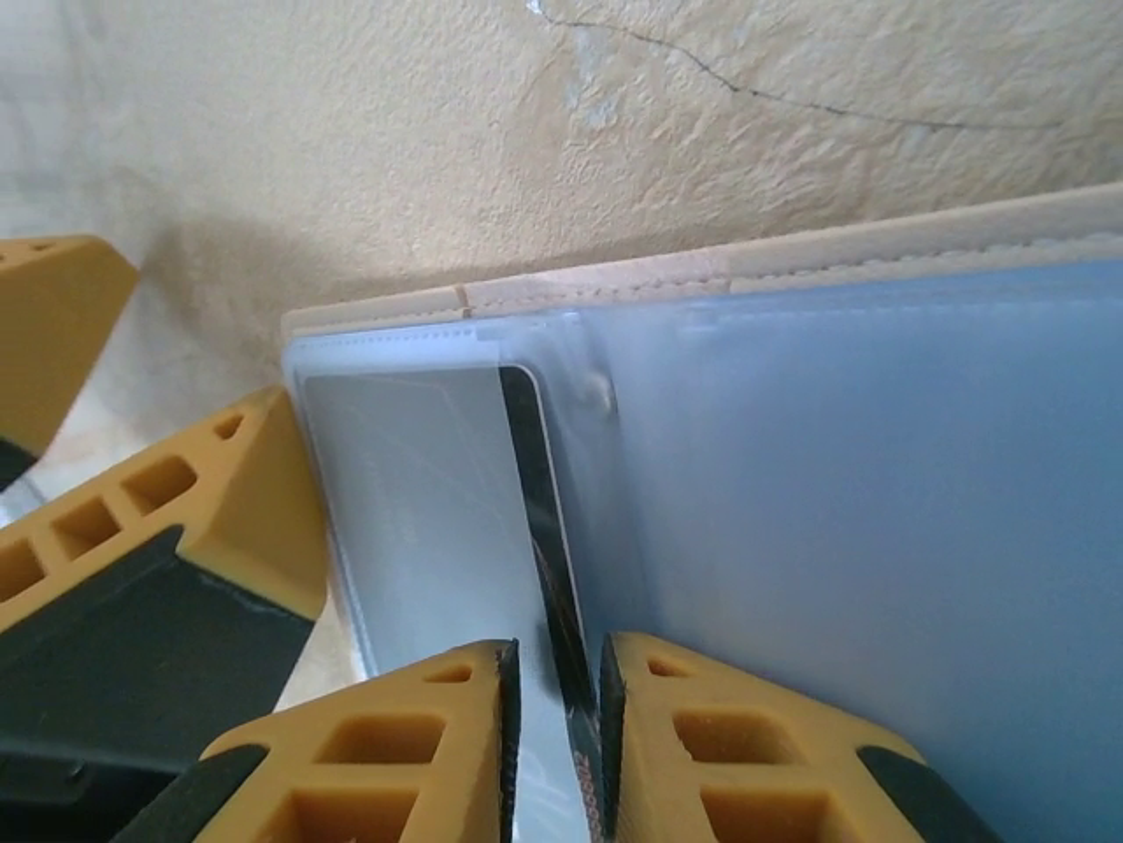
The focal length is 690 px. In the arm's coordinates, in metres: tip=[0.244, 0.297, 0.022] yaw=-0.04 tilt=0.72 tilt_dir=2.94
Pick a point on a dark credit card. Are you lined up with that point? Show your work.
Dark credit card: at (548, 578)
Going straight down, the gripper lands at: (595, 641)
Error right in the image ≈ -0.009 m
Error up in the image ≈ 0.007 m
Image right, in the arm's axes = (cos(yaw), sin(yaw)) = (cos(-0.04), sin(-0.04)) = (0.999, -0.040)
Image up, in the arm's axes = (-sin(yaw), cos(yaw)) = (0.040, 0.999)
Move = error right × image right + error up × image up = -0.009 × (0.999, -0.040) + 0.007 × (0.040, 0.999) = (-0.009, 0.007) m
Target = tip + move = (0.244, 0.297) + (-0.009, 0.007) = (0.235, 0.304) m
Distance to move = √((-0.009)² + 0.007²) = 0.011 m
Lined up (within 0.02 m)? 0.011 < 0.02, so yes
